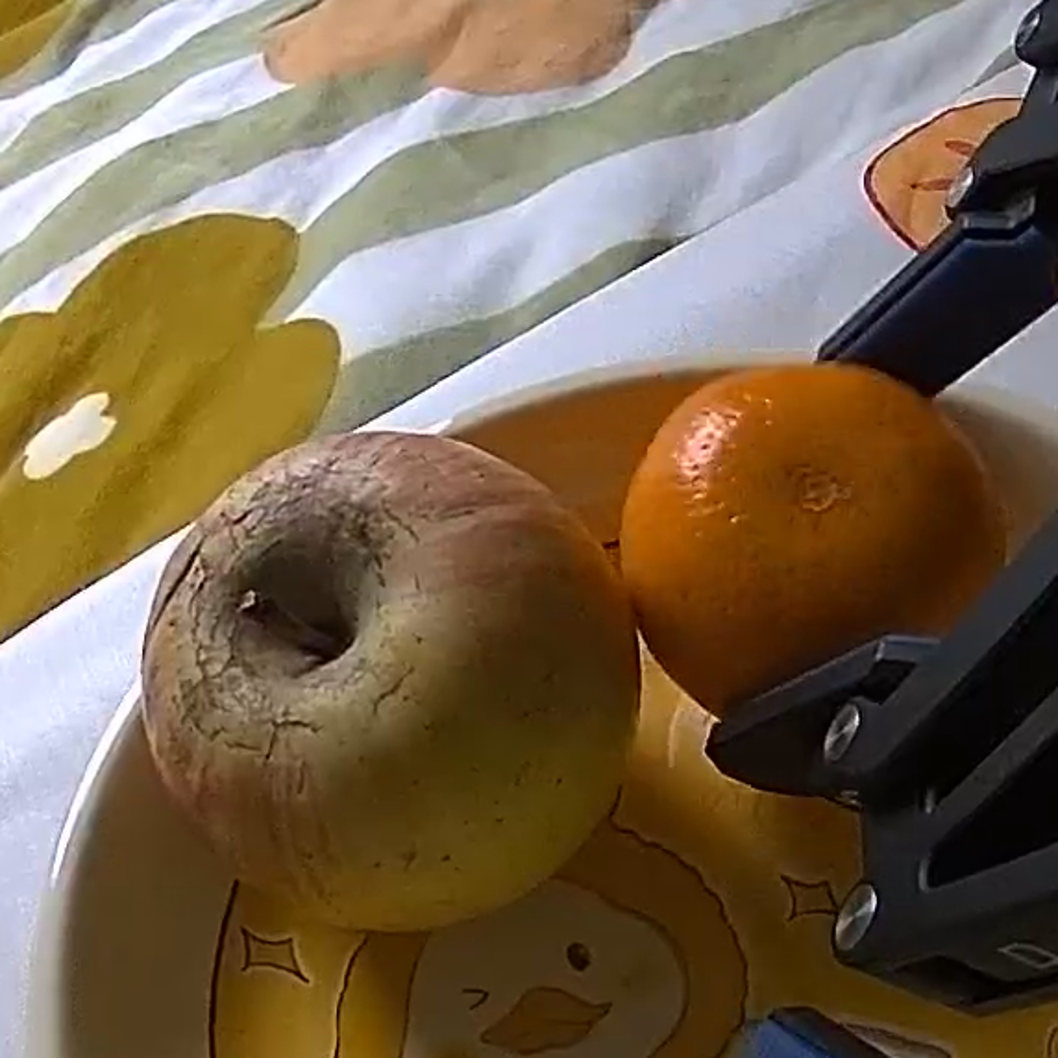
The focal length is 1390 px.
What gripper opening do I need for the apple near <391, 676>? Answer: Around 7.1 centimetres, I'd say.
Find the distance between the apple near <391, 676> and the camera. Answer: 17.5 centimetres, roughly.
